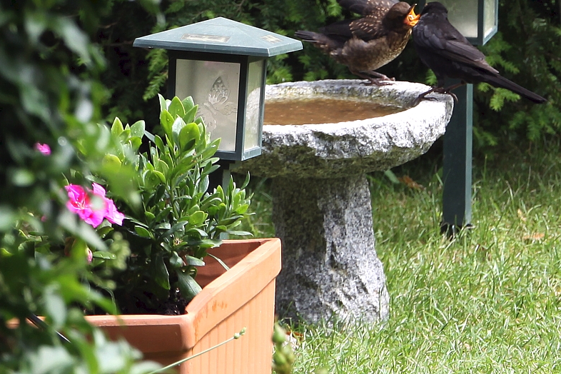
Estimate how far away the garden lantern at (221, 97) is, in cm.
1045.3
